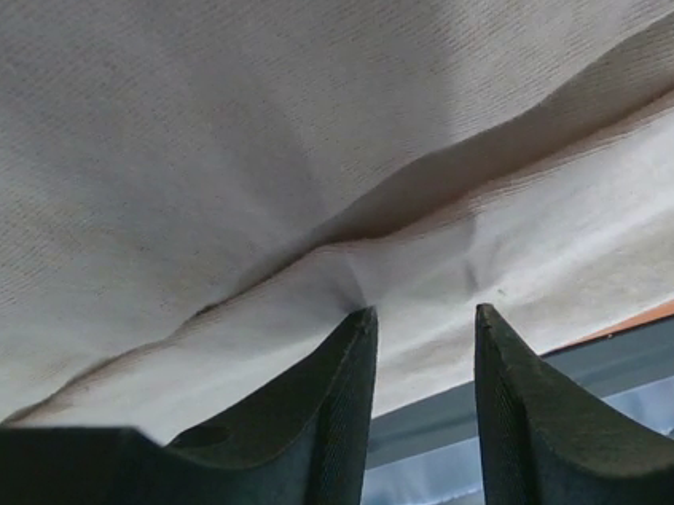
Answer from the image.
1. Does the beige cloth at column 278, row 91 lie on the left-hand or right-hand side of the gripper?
left
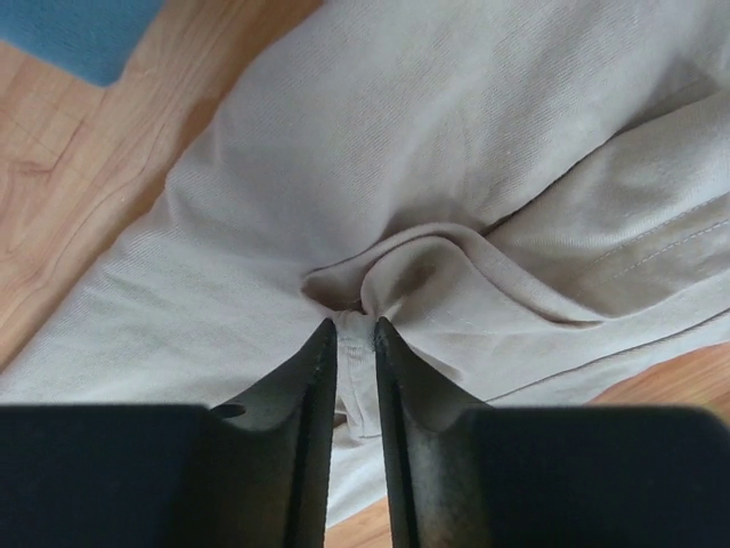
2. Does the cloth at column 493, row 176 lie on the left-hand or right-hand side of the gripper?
right
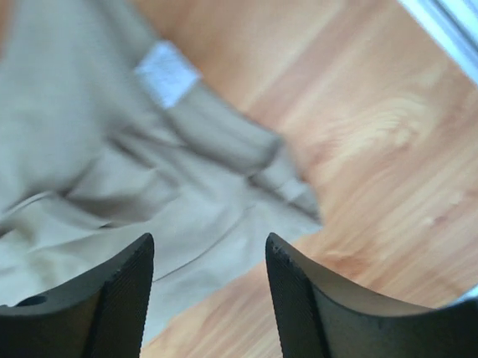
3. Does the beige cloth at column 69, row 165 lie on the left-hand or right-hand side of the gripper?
left
